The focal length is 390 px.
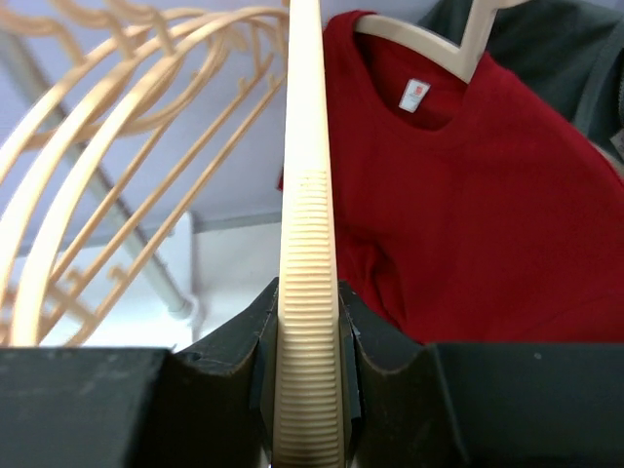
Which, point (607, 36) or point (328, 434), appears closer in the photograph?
point (328, 434)

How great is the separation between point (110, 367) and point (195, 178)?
0.607 metres

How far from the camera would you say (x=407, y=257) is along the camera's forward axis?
0.475 meters

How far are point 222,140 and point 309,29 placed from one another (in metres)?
0.446

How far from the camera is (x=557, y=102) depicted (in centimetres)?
34.5

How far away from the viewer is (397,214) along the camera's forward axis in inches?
17.59

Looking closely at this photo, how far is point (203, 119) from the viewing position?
1.711 feet

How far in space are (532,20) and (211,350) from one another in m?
0.400

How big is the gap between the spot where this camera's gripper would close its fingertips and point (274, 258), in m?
0.479

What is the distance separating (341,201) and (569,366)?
0.503 meters

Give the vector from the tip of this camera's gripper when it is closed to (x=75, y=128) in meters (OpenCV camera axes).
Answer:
(-0.127, -0.077, 0.058)

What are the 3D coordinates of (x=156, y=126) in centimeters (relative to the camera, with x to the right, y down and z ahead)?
(-9.8, -6.9, 24.7)

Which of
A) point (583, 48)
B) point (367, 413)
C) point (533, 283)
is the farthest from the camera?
point (583, 48)

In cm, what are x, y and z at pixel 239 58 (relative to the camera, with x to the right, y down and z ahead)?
(-8.3, -20.7, 45.7)

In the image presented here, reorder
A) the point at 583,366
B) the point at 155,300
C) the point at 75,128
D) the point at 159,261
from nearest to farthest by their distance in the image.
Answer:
the point at 583,366 < the point at 75,128 < the point at 159,261 < the point at 155,300

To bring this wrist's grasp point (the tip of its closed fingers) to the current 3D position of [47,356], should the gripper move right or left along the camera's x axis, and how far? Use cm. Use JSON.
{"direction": "left", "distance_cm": 2.3}

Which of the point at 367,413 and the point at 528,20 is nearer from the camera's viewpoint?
the point at 367,413

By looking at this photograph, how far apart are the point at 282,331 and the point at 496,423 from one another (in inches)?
2.82

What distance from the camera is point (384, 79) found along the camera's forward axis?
0.363 meters

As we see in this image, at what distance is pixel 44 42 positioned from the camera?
1.343 feet

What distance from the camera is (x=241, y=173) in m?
0.616

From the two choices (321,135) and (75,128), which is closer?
(321,135)

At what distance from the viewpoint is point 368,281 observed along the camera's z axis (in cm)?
50.7

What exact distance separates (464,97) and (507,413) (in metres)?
0.288

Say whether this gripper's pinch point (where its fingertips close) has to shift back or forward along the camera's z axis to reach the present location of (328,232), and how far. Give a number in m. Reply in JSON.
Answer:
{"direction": "back", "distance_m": 0.041}

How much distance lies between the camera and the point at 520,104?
24.0 centimetres

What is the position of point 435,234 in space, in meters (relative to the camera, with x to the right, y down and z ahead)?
(0.131, 0.002, 0.397)
